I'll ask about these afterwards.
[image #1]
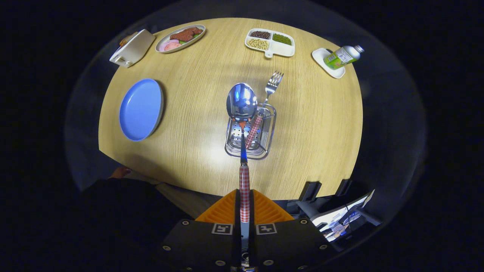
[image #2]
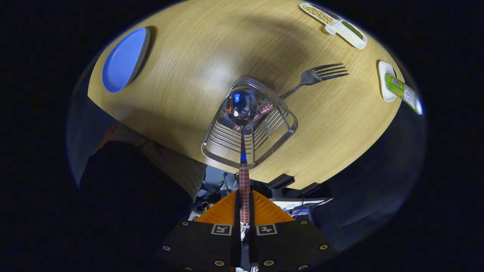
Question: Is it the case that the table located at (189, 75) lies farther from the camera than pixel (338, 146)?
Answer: no

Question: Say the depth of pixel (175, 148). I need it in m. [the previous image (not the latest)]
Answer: I'd say 0.287 metres.

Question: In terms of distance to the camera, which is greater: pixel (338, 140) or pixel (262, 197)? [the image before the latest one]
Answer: Pixel (338, 140), I'd say.

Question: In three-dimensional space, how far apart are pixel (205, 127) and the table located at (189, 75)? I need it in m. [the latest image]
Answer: Around 0.115 metres, point to point.

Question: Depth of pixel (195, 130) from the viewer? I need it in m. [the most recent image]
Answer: That's 0.237 metres.

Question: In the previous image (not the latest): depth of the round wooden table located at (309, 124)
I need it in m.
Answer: 0.287 metres from the camera.

